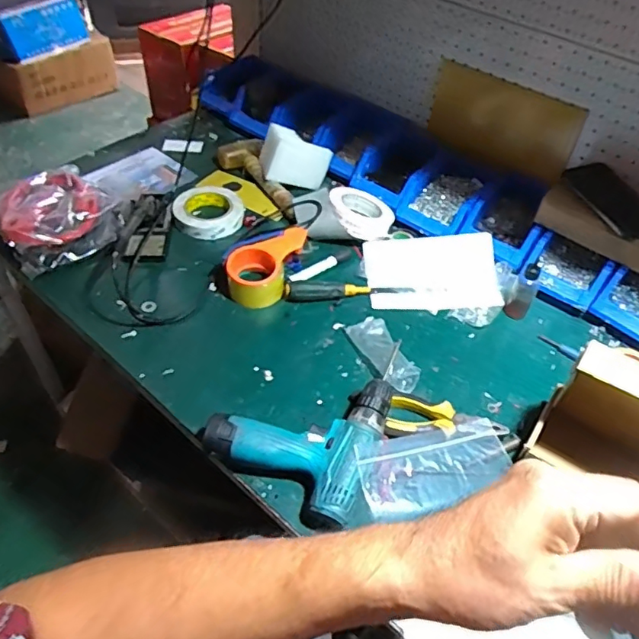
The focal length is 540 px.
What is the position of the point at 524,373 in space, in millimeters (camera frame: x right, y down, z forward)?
(294, 77, 776)

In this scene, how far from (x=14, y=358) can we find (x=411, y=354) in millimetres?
1175

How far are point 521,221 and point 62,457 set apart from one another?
3.792ft

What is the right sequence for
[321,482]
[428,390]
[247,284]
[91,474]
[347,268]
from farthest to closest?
[91,474]
[347,268]
[247,284]
[428,390]
[321,482]

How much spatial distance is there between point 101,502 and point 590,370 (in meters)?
1.13

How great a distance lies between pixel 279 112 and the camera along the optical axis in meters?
1.11

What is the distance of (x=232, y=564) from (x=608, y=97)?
863mm

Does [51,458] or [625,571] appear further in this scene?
[51,458]

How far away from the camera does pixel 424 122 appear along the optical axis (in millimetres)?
1049

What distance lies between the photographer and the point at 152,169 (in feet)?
3.65

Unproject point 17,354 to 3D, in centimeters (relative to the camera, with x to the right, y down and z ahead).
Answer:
(-81.9, 9.4, 146.7)

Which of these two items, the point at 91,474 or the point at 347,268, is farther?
the point at 91,474

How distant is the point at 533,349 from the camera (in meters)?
0.80

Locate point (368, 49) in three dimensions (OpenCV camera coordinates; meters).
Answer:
(0.099, -0.541, 1.084)

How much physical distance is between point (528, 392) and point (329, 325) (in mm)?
298

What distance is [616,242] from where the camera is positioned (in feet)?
2.66

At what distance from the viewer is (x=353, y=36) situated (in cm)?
108.6

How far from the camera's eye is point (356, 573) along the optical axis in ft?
0.91

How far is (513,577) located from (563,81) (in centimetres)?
83.7

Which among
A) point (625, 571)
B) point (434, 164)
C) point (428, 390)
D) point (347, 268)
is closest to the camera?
point (625, 571)

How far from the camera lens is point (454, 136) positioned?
3.374 ft

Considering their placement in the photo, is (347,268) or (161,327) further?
(347,268)

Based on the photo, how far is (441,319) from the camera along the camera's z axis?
84.0cm
